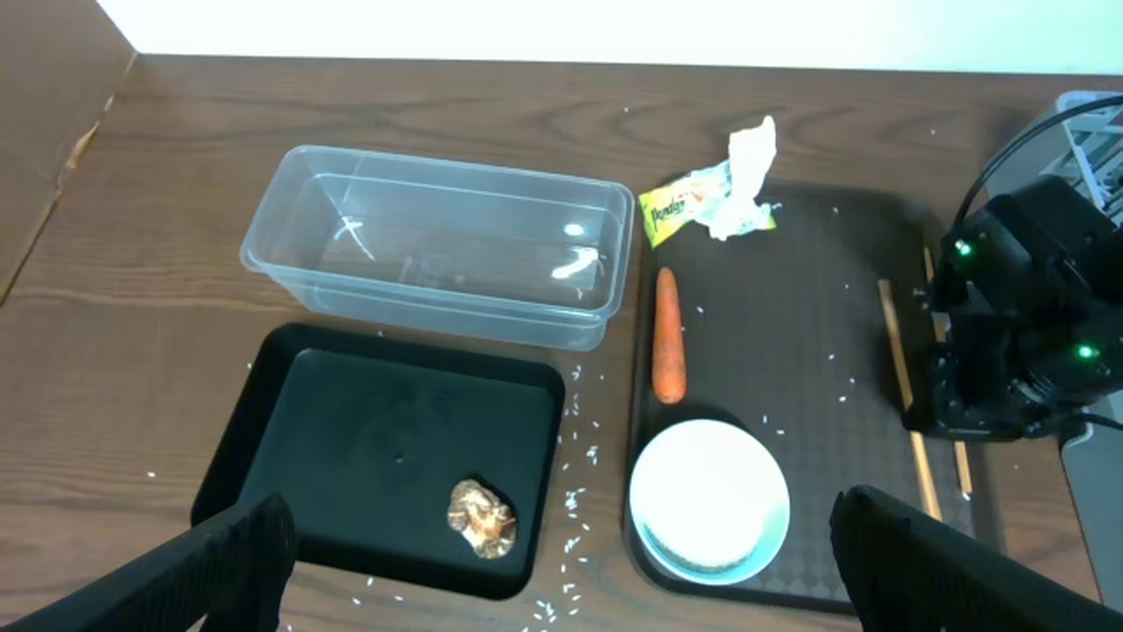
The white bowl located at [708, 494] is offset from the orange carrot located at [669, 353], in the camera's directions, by 0.024 meters to the right, 0.110 meters down and 0.041 meters back.
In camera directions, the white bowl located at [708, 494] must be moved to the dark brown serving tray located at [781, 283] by 0.097 meters to the right, 0.175 meters up and 0.100 meters forward.
